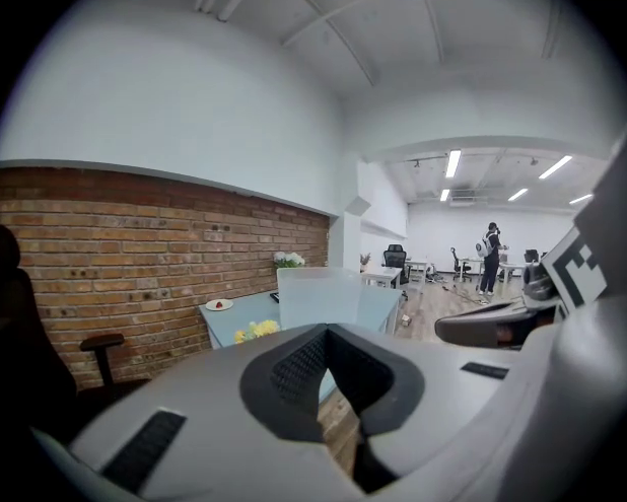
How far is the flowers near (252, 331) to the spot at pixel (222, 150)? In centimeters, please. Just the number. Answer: 86.9
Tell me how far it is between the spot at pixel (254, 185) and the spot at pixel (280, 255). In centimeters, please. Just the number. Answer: 48.4
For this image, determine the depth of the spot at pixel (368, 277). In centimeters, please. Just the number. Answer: 180.6
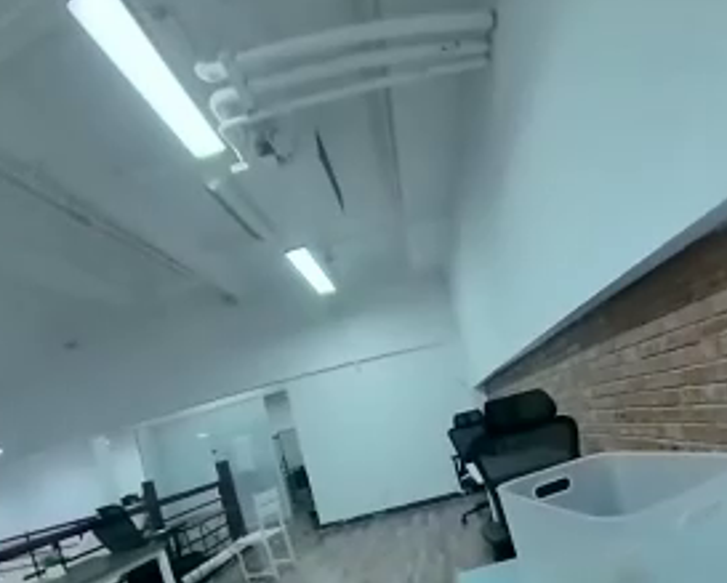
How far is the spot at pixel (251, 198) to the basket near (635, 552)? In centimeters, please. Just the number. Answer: 319.3
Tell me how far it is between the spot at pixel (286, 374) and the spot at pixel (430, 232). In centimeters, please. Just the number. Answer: 241.8
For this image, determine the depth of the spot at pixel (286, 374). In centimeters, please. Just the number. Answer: 506.0
